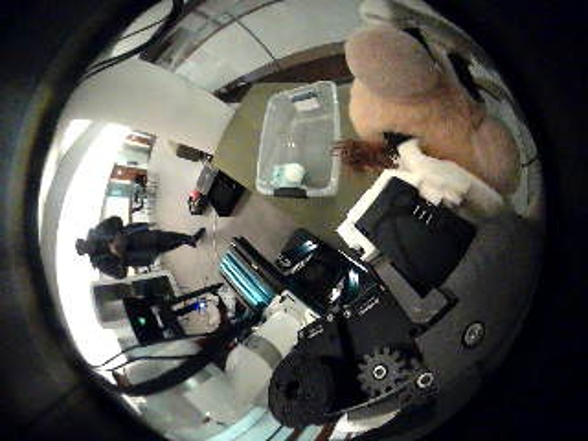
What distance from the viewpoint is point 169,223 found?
2.552 m

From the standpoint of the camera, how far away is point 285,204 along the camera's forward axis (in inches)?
26.65

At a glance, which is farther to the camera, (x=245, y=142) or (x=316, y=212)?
(x=245, y=142)

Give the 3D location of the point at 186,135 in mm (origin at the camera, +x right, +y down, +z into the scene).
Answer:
(-939, -729, 910)

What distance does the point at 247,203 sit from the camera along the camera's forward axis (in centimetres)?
140.5

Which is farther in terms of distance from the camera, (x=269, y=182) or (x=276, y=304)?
(x=269, y=182)

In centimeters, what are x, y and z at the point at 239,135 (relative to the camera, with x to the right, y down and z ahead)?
(-36.7, -57.4, 84.1)

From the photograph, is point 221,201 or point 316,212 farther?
point 221,201

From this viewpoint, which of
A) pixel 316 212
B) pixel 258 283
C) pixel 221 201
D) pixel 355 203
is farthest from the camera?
pixel 221 201

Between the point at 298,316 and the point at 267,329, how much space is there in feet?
0.304

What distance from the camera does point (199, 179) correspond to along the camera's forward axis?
1.574 metres

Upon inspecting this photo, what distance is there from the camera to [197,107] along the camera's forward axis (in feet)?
2.640

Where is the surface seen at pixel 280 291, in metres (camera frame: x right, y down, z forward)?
(-0.035, 0.211, 0.365)

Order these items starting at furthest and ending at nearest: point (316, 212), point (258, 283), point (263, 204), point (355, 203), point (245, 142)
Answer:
point (263, 204), point (245, 142), point (316, 212), point (355, 203), point (258, 283)

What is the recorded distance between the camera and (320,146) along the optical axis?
583mm

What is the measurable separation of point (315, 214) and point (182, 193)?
2861mm

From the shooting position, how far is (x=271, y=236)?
1275 millimetres

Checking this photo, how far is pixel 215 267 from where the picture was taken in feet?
5.460

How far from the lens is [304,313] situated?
321 millimetres

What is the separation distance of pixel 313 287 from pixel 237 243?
1.614ft

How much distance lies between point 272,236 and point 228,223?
2.084ft

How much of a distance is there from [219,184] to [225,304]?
4.312 feet

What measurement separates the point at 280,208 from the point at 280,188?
0.768ft
